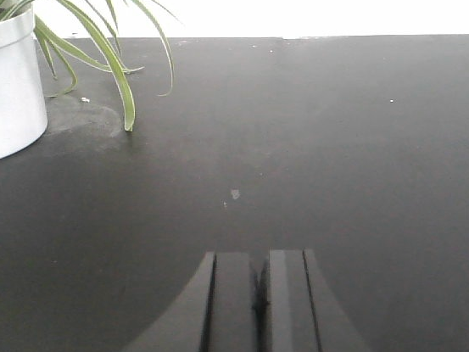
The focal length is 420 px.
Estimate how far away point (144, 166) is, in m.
0.419
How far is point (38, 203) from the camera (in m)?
0.372
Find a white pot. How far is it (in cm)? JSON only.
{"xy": [22, 116], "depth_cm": 43.3}
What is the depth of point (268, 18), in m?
0.755
